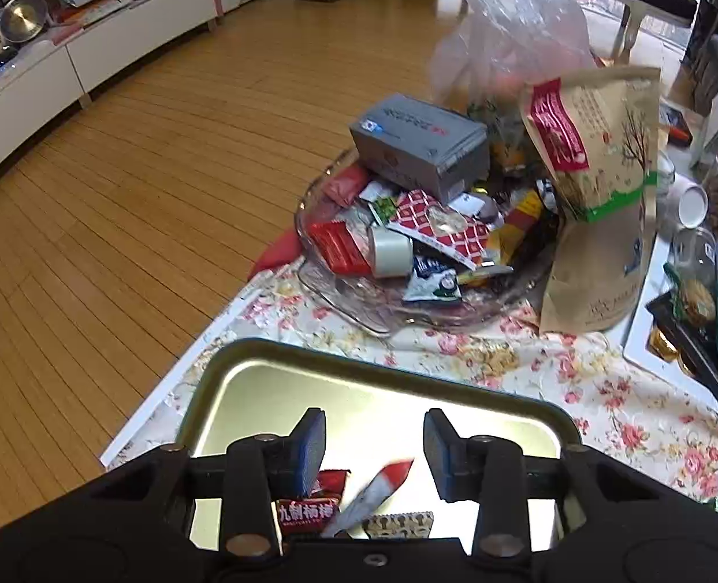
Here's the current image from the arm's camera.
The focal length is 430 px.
What's the camera depth reading for the gold tray located at (315, 387) in metres?
0.35 meters

How far is the red packet located at (308, 511) to point (291, 174) in metres?
0.83 meters

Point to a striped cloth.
Not visible

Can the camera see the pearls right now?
No

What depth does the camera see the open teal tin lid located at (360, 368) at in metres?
No open teal tin lid in view

Please tell me the depth of point (651, 444) as seen from the camera. Use metres.
0.30 meters

Distance from camera to point (19, 396) minus distance to point (570, 129): what is it in metres?
0.39 meters

Is point (296, 173) or the brown paper bag the nearer one?
The brown paper bag

i need the depth for the beige packet located at (399, 525)
Use metres.
0.28 meters

